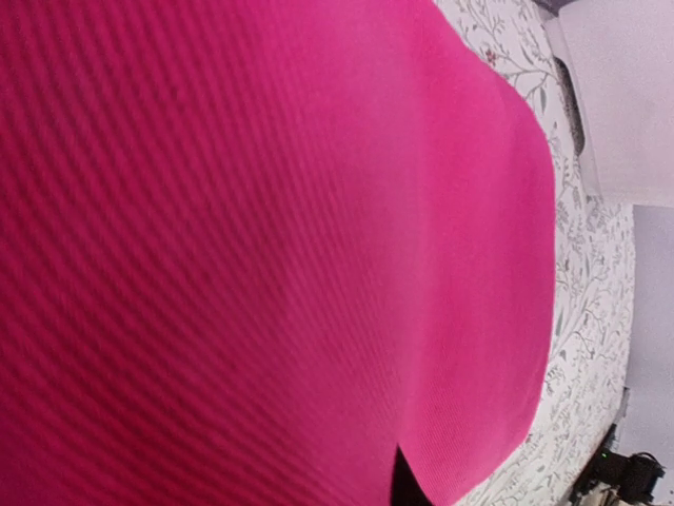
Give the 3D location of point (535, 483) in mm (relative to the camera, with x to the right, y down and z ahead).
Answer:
(248, 288, 328)

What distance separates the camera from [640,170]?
0.266 m

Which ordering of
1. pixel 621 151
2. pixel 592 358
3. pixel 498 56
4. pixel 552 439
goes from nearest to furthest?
pixel 498 56
pixel 621 151
pixel 552 439
pixel 592 358

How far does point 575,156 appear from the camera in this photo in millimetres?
328

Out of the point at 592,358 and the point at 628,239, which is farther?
the point at 628,239

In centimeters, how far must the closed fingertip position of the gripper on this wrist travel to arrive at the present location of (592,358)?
46.9

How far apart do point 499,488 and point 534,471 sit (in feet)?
0.272

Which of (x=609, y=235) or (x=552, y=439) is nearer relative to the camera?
(x=552, y=439)

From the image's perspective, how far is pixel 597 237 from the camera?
1.213ft

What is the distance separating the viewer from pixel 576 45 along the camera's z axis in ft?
0.922

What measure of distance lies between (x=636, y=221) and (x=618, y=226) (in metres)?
0.161

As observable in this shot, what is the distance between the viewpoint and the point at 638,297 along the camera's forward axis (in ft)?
1.729

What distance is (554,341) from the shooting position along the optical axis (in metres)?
0.307

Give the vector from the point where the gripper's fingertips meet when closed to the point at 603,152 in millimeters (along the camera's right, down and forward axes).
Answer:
(286, -153, 204)

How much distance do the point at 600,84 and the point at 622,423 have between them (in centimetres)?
78.2

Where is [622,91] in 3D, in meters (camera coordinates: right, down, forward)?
(0.288, -0.157, 0.254)

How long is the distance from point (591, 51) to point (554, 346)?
0.310 meters

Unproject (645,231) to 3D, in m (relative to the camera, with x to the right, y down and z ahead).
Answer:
(0.591, -0.032, 0.505)

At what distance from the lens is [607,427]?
19.68 inches

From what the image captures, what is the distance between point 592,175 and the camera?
0.322 meters

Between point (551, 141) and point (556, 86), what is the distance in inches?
3.07

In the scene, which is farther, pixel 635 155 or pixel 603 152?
pixel 603 152

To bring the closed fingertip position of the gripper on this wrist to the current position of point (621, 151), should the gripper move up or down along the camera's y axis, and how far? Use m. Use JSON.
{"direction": "up", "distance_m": 0.151}

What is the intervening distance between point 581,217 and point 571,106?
128 millimetres

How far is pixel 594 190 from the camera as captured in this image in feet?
1.074

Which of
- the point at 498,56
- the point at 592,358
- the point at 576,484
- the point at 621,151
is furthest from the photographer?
the point at 576,484
